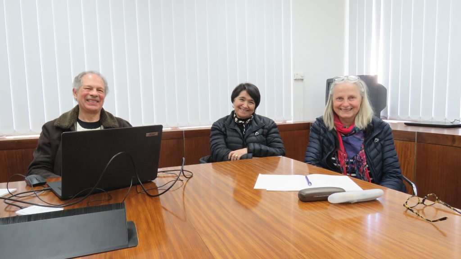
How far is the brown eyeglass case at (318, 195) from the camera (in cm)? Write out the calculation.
Edges: (297, 194), (345, 191)
Actual size ~ 15.8 cm
Size in the image = sqrt((345 - 297)**2 + (194 - 191)**2) = 48 px
Focal length ~ 290 px
Distance = focal length * actual size / size in the image = 290 * 15.8 / 48 = 95.5 cm
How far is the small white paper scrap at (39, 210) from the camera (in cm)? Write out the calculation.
Edges: (15, 213), (62, 207)
Actual size ~ 14.5 cm
Size in the image = sqrt((62 - 15)**2 + (213 - 207)**2) = 47 px
Distance = focal length * actual size / size in the image = 290 * 14.5 / 47 = 89.5 cm
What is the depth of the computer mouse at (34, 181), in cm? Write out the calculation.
Edges: (25, 182), (45, 179)
Actual size ~ 8.6 cm
Size in the image = sqrt((45 - 25)**2 + (182 - 179)**2) = 20 px
Distance = focal length * actual size / size in the image = 290 * 8.6 / 20 = 124.7 cm
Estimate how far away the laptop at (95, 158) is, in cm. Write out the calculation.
Edges: (48, 183), (157, 175)
Actual size ~ 38.0 cm
Size in the image = sqrt((157 - 48)**2 + (183 - 175)**2) = 109 px
Distance = focal length * actual size / size in the image = 290 * 38.0 / 109 = 101.1 cm
